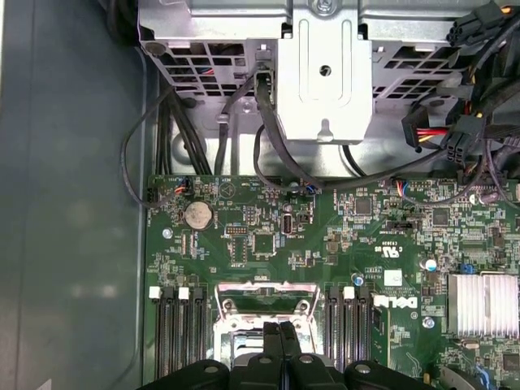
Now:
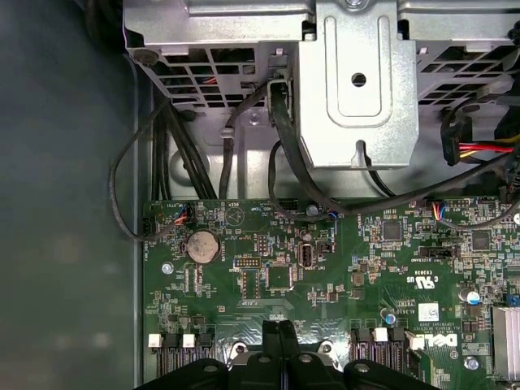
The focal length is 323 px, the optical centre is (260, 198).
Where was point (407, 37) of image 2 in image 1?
[366, 38]
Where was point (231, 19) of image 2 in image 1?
[224, 19]
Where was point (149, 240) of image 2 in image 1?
[153, 207]
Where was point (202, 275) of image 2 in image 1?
[197, 240]
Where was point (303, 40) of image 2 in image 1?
[282, 38]
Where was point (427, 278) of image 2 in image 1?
[393, 248]
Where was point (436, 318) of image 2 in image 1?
[400, 283]
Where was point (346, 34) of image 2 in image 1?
[316, 34]
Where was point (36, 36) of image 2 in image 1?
[71, 29]
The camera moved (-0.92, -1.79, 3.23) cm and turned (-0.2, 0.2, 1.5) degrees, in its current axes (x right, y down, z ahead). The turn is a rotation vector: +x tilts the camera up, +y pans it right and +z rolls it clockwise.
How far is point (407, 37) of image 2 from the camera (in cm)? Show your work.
Same point in image 1: (366, 38)
Lens distortion: small
Corrected for the turn = (366, 38) rotated by (0.2, -0.2, -1.5) degrees = (361, 34)
Shift in x = 361 - 407 = -46 px
Pixels from centre = 361 - 260 = 101 px
Depth = (focal length · move right - pixels from centre · move ahead) / shift = (323 · (-0.92) - 101 · 3.23) / (-46) = (-297.16 - 326.23) / (-46) = -623.39 / (-46) = 13.6 cm
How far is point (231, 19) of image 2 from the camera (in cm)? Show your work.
Same point in image 1: (224, 19)
Lens distortion: small
Corrected for the turn = (224, 19) rotated by (0.2, -0.2, -1.5) degrees = (218, 18)
Shift in x = 218 - 231 = -13 px
Pixels from centre = 218 - 260 = -42 px
Depth = (focal length · move right - pixels from centre · move ahead) / shift = (323 · (-0.92) - (-42) · 3.23) / (-13) = (-297.16 - (-135.66)) / (-13) = -161.5 / (-13) = 12.4 cm
